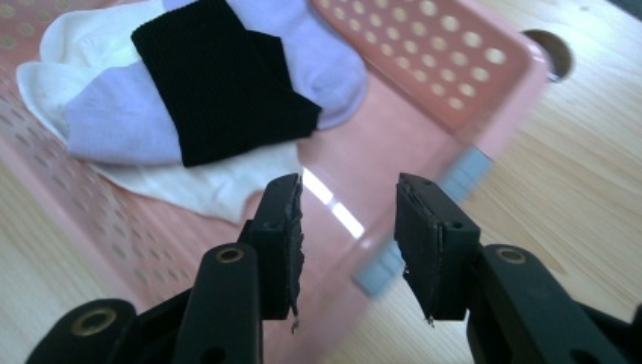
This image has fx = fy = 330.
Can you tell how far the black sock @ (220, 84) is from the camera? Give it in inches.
Approx. 8.4 inches.
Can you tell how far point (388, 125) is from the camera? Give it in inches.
Approx. 9.2 inches.
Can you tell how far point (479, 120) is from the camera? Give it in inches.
Approx. 7.0 inches.
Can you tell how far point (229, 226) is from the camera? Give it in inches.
Approx. 8.4 inches.
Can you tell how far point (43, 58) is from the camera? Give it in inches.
Approx. 8.8 inches.
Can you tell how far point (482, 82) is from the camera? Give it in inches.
Approx. 7.5 inches.
